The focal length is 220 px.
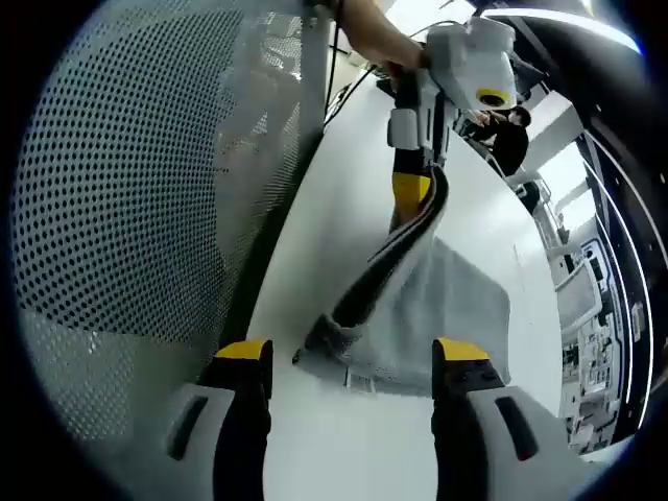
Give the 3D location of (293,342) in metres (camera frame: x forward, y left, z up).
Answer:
(0.152, 0.039, -0.075)

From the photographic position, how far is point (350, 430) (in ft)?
0.439

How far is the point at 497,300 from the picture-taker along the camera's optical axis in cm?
29.1

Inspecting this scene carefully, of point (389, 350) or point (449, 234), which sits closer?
point (389, 350)

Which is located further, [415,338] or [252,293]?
[415,338]

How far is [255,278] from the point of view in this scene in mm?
168

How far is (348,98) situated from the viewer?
0.372m

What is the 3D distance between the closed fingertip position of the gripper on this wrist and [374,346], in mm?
53

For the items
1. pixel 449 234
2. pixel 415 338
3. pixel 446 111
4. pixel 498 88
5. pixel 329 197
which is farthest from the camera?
pixel 449 234

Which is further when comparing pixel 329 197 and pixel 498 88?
pixel 329 197

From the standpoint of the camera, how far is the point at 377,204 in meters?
0.263

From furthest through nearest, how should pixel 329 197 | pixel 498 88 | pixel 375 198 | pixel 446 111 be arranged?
pixel 375 198 > pixel 329 197 > pixel 446 111 > pixel 498 88

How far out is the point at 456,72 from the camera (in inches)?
4.16

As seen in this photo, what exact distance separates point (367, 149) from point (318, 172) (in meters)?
0.112

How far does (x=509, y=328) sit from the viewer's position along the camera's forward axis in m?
0.311

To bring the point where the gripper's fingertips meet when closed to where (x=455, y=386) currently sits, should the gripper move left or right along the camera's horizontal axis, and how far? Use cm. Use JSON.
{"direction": "right", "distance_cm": 2.9}

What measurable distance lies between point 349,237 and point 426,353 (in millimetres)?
142

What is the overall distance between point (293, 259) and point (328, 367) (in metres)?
0.094

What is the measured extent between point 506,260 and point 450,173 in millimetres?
241

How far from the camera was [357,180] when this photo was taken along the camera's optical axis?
0.871 ft

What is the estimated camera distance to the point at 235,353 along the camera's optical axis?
83 mm

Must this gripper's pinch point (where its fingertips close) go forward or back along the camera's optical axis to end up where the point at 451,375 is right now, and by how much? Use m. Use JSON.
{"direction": "back", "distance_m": 0.057}

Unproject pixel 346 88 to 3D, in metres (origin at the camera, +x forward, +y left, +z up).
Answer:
(0.396, -0.001, 0.338)

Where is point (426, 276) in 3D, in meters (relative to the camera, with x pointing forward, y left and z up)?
(0.236, -0.091, -0.037)

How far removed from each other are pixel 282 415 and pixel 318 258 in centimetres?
13.7

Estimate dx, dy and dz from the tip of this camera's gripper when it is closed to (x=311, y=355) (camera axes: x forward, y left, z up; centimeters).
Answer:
(2.5, 3.7, -3.0)

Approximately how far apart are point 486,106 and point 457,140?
618 mm
